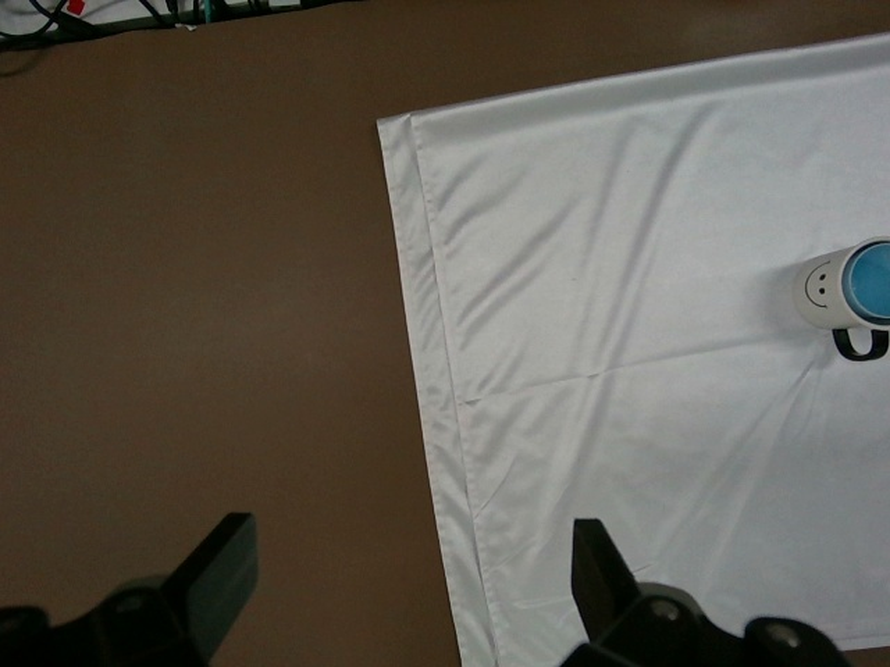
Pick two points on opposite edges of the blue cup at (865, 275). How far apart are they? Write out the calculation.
True size ≈ 7.2 cm
Opposite edges: (865, 248), (865, 318)
Apparent size = 318 - 248 = 70 px
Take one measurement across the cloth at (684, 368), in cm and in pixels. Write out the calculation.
True size ≈ 48.8 cm
Opposite edges: (420, 407), (833, 347)
Apparent size = √((833 - 420)² + (407 - 347)²) = 417 px
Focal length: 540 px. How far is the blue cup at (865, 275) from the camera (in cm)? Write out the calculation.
Distance = focal length · true size / apparent size = 540 · 7.2 / 70 = 55.5 cm
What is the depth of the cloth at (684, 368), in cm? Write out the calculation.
Distance = focal length · true size / apparent size = 540 · 48.8 / 417 = 63.2 cm
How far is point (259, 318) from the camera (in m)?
0.648
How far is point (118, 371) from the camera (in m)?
0.649
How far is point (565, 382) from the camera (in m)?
0.633
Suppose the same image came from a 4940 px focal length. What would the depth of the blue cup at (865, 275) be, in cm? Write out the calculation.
Distance = focal length · true size / apparent size = 4940 · 7.2 / 70 = 508.1 cm
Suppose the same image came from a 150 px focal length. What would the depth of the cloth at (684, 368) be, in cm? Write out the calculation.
Distance = focal length · true size / apparent size = 150 · 48.8 / 417 = 17.6 cm
